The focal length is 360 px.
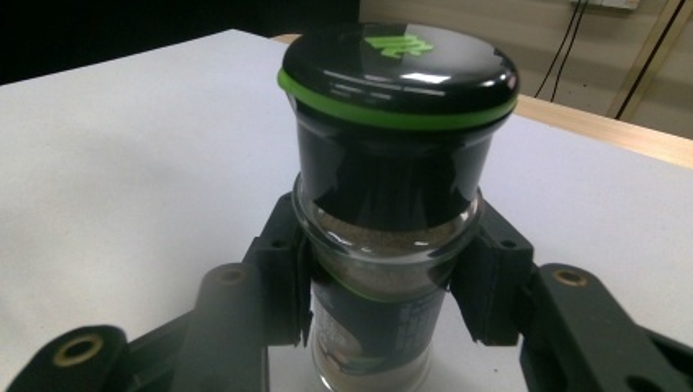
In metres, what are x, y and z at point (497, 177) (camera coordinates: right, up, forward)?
(0.093, 0.011, 0.217)

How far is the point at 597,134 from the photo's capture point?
1.015 ft

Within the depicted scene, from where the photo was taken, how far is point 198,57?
0.383 m

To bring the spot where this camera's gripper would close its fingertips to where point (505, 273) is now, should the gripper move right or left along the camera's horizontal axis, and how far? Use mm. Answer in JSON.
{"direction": "right", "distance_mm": 23}

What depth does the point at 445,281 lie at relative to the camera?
77 mm

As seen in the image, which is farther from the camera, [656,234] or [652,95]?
[652,95]

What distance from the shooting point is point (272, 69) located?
14.02 inches

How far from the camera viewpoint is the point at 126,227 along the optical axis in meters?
0.178

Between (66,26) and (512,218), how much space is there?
751 mm

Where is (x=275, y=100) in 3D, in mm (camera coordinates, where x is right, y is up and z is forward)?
(-59, 80, 299)

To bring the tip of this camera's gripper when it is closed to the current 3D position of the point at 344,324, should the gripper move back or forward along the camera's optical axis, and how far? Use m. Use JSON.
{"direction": "back", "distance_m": 0.035}

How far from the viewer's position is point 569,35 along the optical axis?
1.089m

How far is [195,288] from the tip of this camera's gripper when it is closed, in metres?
0.089

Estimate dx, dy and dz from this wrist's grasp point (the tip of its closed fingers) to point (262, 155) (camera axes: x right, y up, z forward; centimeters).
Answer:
(-6.3, 3.2, 11.9)

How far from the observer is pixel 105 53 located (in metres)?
0.650

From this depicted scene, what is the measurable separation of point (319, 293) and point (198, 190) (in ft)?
0.485

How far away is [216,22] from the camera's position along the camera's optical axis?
2.586ft

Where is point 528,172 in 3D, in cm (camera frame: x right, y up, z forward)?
(11.4, 1.4, 22.2)

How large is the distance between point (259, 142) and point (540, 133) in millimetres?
204

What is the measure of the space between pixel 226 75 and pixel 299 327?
12.58 inches

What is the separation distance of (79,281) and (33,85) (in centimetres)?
27.0

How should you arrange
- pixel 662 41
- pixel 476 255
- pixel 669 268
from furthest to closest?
pixel 662 41 > pixel 669 268 > pixel 476 255

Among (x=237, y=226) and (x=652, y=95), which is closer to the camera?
(x=237, y=226)

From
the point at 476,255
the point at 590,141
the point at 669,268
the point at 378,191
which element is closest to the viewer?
the point at 378,191

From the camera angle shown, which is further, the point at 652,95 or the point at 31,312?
the point at 652,95

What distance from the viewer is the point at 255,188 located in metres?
0.205

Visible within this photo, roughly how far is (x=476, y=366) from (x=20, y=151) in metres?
0.295
